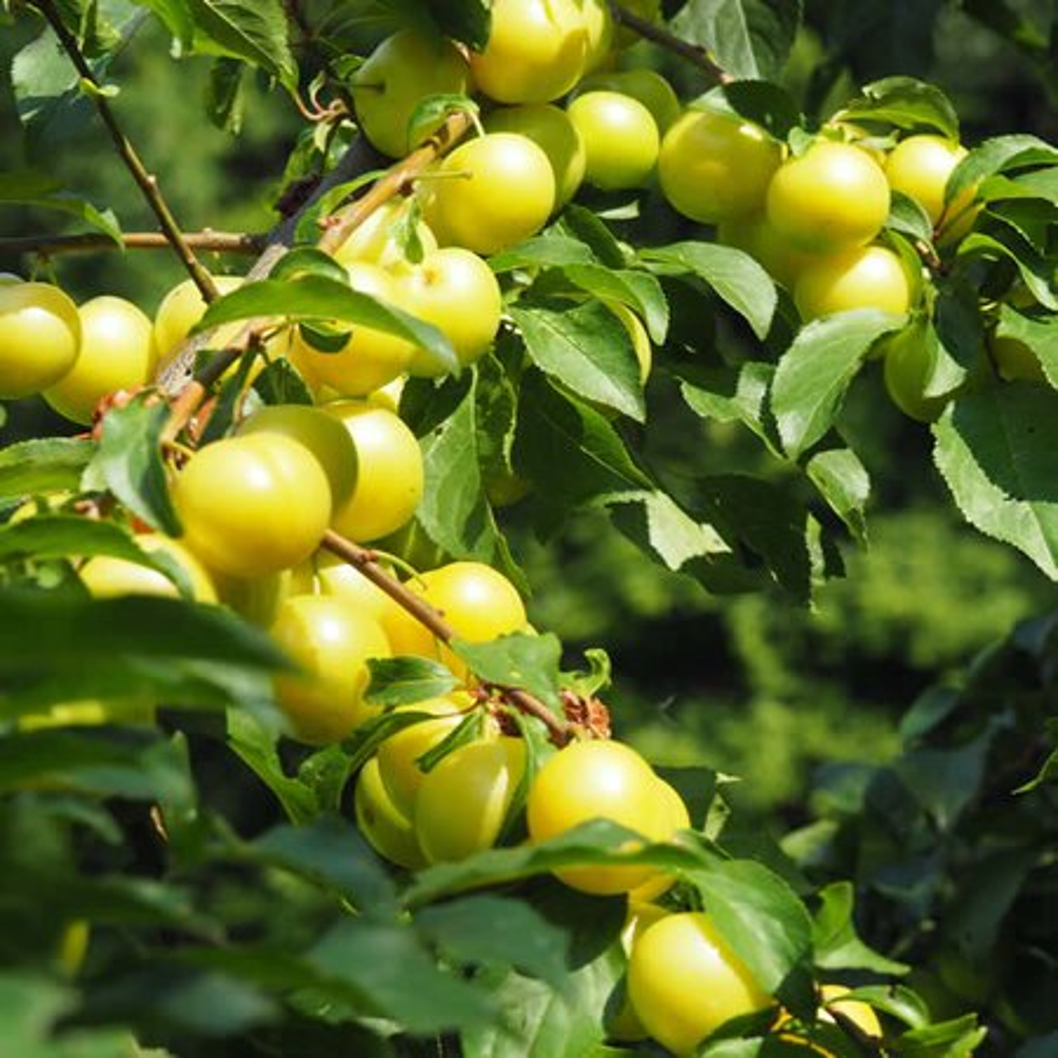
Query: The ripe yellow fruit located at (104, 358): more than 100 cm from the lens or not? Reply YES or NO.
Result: NO
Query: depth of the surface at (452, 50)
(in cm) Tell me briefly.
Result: 69.5 cm.
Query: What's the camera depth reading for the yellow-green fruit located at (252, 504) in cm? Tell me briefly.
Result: That's 54.1 cm.
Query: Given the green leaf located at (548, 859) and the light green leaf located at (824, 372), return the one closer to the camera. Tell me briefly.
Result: Closer: the green leaf
